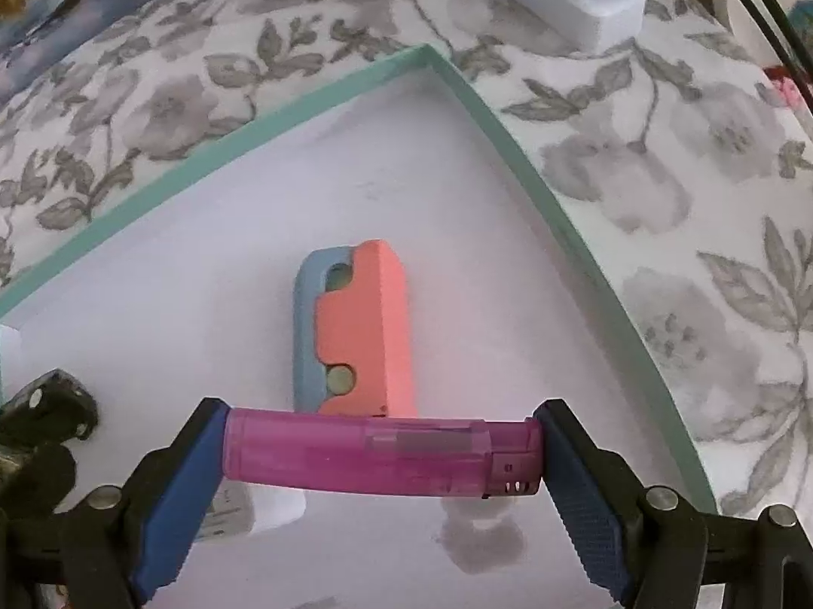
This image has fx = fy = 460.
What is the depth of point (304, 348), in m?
0.161
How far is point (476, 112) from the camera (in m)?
0.178
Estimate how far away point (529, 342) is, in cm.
16.2
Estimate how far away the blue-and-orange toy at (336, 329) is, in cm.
16.4
